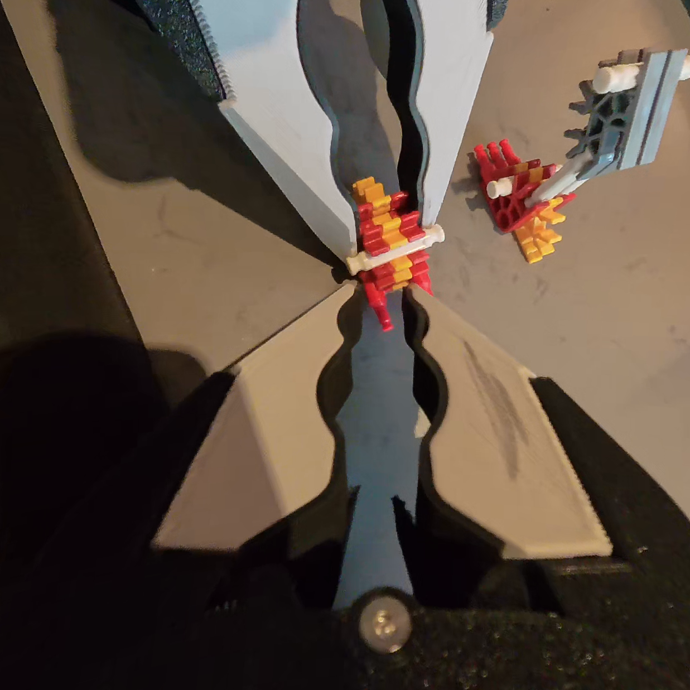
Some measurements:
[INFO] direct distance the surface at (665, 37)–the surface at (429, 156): 205 millimetres.
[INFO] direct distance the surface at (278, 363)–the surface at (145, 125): 104 millimetres.
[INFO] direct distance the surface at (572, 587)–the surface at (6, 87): 172 millimetres.
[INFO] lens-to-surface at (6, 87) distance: 129 millimetres.
